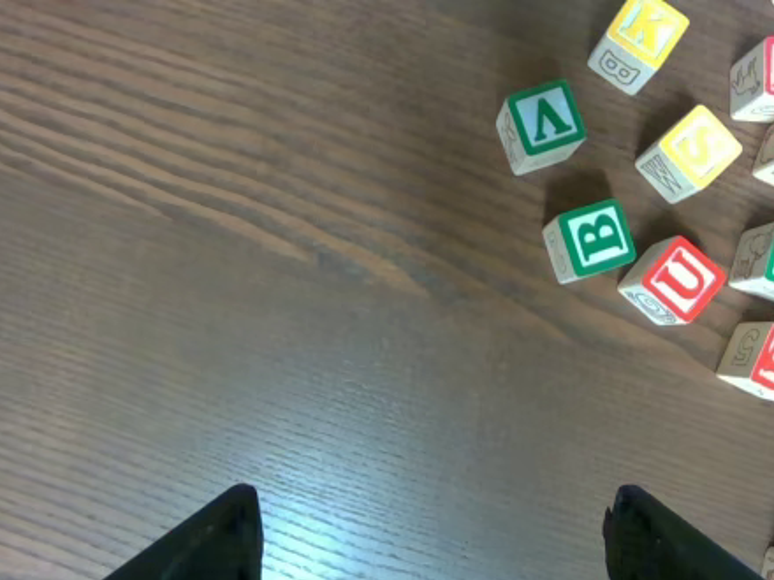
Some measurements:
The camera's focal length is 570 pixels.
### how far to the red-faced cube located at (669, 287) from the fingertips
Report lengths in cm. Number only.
20.3

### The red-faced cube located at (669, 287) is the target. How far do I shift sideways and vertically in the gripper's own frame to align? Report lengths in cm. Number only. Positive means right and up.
(10.9, -3.0)

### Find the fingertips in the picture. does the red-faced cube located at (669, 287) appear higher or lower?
higher

